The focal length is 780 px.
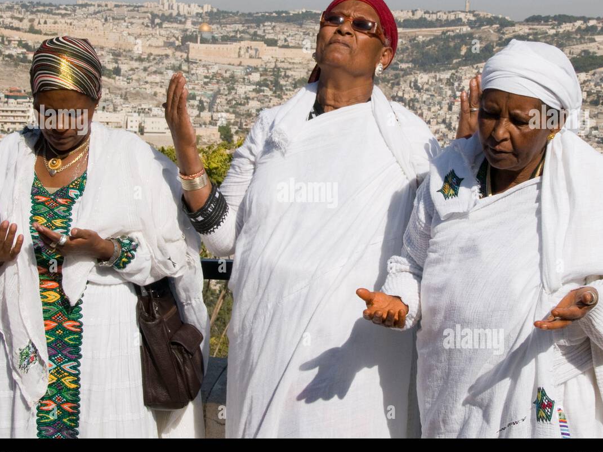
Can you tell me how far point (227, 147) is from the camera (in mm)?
13116

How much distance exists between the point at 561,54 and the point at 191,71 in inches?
2548

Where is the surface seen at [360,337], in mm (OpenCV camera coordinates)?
(170, 323, 2261)

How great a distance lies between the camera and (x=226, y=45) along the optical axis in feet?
235

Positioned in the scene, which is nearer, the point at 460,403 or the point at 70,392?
the point at 460,403

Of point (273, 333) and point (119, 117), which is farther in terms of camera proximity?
point (119, 117)

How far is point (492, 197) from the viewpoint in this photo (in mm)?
1967

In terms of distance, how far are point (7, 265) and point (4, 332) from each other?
7.8 inches

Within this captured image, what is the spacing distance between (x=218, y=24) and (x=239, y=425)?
78.0 metres

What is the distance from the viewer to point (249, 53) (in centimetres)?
7409

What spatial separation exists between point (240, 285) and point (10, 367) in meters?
0.71

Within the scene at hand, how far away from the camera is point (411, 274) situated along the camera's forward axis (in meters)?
2.11

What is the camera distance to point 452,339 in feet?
6.45

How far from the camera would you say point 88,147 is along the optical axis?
7.92ft

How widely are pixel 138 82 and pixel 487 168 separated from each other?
56.0 metres

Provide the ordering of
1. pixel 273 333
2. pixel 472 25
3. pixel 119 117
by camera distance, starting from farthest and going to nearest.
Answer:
pixel 472 25 → pixel 119 117 → pixel 273 333

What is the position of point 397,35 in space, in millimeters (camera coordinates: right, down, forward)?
(314, -623, 2539)

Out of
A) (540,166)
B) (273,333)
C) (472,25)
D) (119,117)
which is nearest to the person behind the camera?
(540,166)

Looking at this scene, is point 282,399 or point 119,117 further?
point 119,117

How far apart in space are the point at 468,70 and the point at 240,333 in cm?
4014

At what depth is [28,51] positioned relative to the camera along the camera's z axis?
191ft

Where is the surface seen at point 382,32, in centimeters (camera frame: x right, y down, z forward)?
(25, -60, 242)
